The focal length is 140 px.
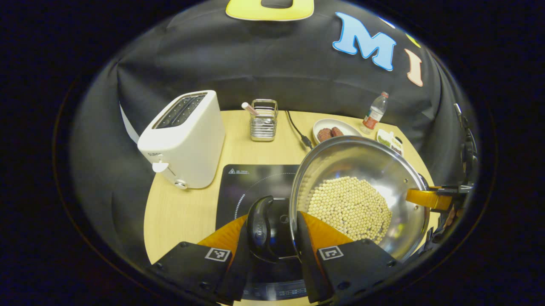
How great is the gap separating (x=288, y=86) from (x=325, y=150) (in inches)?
15.31

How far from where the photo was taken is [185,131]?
18.7 cm

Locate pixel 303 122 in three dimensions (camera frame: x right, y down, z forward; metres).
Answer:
(0.118, -0.140, 0.499)

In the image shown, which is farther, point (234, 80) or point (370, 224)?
point (234, 80)

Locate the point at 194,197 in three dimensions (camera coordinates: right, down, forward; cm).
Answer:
(-19.2, 12.2, 27.9)

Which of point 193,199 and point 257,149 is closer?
point 193,199

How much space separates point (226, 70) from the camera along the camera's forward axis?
368 millimetres

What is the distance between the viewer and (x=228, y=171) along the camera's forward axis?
0.287 m

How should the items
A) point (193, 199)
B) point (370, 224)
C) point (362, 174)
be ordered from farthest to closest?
point (193, 199), point (362, 174), point (370, 224)

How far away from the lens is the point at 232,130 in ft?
1.452

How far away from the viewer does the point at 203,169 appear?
26.0cm

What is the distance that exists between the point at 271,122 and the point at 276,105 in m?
0.070

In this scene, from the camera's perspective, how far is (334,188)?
0.212 meters

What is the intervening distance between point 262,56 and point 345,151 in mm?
420

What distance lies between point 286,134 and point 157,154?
0.372 metres

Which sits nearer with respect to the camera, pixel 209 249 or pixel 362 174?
pixel 209 249

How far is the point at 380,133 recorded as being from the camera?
48.5 centimetres

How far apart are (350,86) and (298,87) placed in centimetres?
24.2

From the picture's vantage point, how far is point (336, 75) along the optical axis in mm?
411

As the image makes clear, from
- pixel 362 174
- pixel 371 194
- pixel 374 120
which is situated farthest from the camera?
pixel 374 120

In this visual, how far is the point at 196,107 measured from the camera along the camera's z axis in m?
0.238

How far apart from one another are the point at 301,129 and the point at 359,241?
440mm

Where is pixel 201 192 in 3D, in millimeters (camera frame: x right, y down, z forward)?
(-175, 108, 291)
